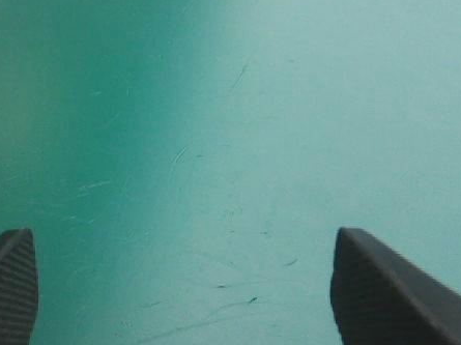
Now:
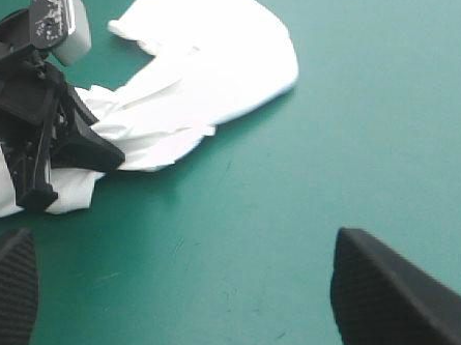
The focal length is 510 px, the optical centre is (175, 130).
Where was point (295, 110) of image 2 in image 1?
[326, 12]
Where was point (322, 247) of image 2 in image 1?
[347, 167]
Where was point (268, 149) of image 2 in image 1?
[291, 55]
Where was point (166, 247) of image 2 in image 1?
[164, 157]
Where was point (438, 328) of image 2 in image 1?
on the gripper
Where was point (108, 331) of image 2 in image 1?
[91, 245]
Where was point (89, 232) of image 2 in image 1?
[76, 135]
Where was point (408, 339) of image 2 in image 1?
on the gripper
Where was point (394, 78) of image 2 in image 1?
out of view
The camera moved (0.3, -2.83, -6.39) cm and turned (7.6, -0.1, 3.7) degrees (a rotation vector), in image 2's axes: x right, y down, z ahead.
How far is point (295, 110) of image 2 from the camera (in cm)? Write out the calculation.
Match in image 1: (326, 12)
Lens distortion: small
Corrected for the turn = (326, 12) rotated by (-7.6, 0.1, -3.7) degrees = (318, 72)
Disparity in y = 72 - 110 = -38 px
Pixels from centre = 72 - 130 = -58 px
Depth = (focal length * move down - pixels from centre * move ahead) / disparity = (510 * (-2.83) - (-58) * (-6.39)) / (-38) = (-1443.3 - 370.62) / (-38) = -1813.92 / (-38) = 47.7 cm
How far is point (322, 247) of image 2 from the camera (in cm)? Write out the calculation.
Match in image 1: (347, 167)
Lens distortion: small
Corrected for the turn = (347, 167) rotated by (-7.6, 0.1, -3.7) degrees = (355, 225)
Disparity in x = 355 - 322 = 33 px
Pixels from centre = 355 - 175 = 180 px
Depth = (focal length * move right - pixels from centre * move ahead) / disparity = (510 * 0.3 - 180 * (-6.39)) / 33 = (153 - (-1150.2)) / 33 = 1303.2 / 33 = 39.5 cm
